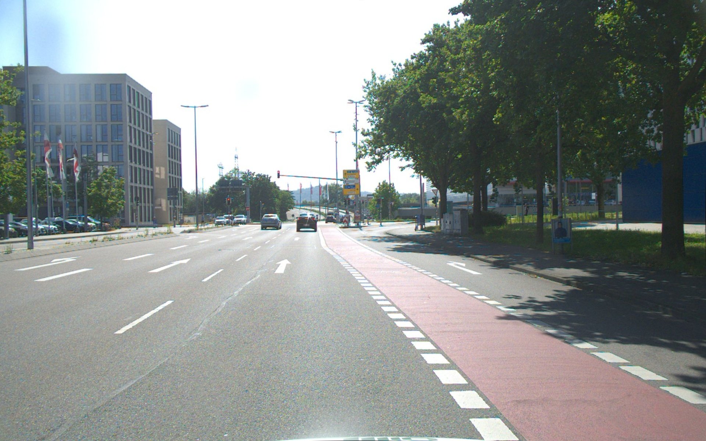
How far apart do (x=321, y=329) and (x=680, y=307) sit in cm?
602

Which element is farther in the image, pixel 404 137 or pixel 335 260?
pixel 404 137

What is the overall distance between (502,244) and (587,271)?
1235 cm

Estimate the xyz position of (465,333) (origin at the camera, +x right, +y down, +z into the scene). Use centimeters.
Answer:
(141, 147, 783)

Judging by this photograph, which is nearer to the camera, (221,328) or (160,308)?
(221,328)

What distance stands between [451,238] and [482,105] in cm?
940

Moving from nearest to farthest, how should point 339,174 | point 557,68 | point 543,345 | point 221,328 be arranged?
point 543,345 → point 221,328 → point 557,68 → point 339,174

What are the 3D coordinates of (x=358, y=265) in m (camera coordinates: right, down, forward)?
(-0.02, 1.43, 18.37)

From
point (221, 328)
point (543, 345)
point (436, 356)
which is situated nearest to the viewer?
point (436, 356)

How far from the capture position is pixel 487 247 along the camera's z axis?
1013 inches

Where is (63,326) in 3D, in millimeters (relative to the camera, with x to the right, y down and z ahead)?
(-3972, 1405, 7978)

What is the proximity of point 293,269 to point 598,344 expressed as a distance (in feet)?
35.5

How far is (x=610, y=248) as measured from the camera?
21050mm

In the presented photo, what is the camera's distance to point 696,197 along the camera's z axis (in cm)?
3720

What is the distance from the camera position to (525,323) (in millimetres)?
8648

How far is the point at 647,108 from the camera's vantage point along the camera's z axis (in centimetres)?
1836

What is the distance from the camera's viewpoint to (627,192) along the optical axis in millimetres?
45524

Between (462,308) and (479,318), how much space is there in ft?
3.21

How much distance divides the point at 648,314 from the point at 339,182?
6154 cm

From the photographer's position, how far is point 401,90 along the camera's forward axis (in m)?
35.0

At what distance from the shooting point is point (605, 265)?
16833 millimetres

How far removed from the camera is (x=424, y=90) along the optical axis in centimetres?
3392

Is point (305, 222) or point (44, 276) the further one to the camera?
point (305, 222)
